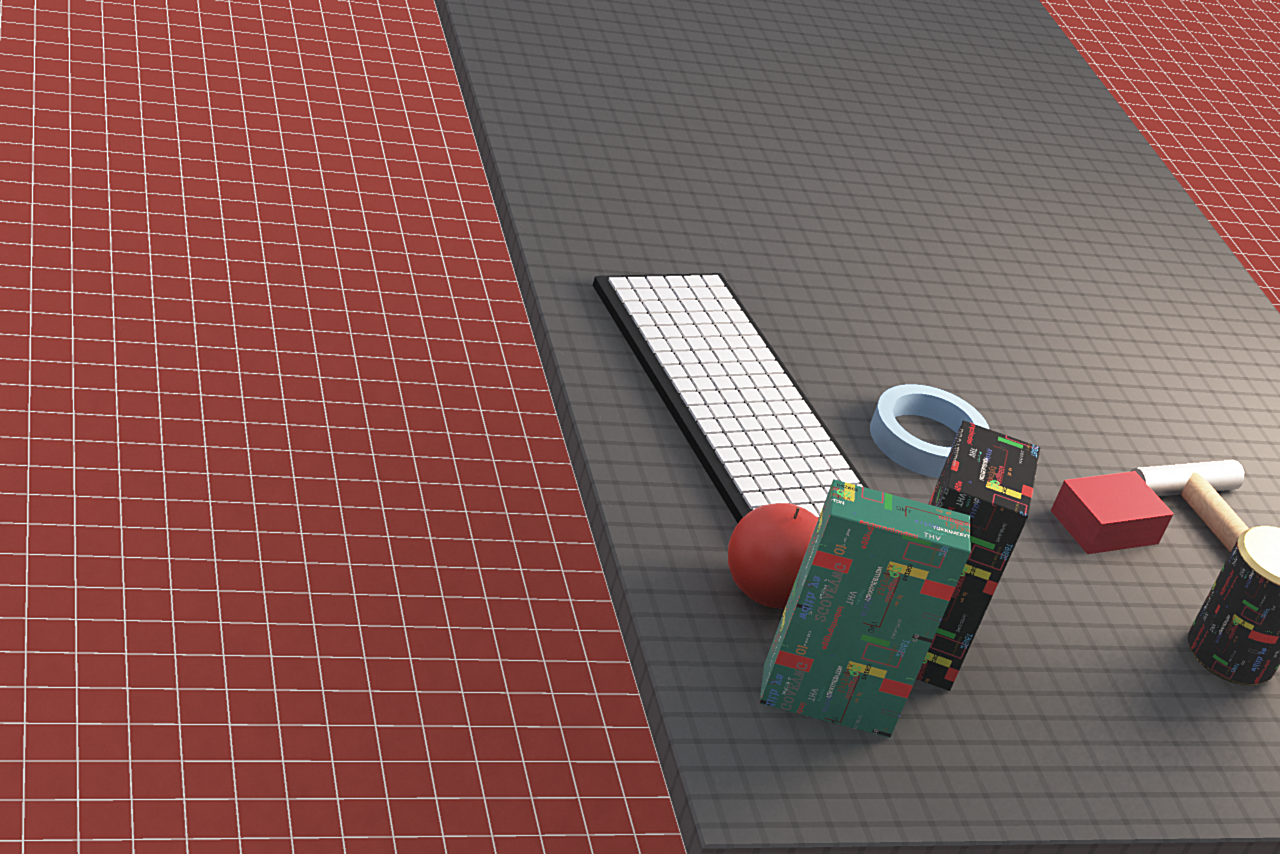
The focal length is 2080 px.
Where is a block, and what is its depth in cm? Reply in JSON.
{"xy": [1111, 512], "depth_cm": 174.3}
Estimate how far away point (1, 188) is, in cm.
324.3
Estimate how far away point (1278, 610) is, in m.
1.603
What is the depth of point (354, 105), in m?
3.711
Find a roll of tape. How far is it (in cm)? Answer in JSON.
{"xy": [924, 406], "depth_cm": 184.8}
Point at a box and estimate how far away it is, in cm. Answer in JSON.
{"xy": [864, 608], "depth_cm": 144.1}
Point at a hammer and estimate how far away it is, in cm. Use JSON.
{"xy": [1202, 492], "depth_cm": 182.0}
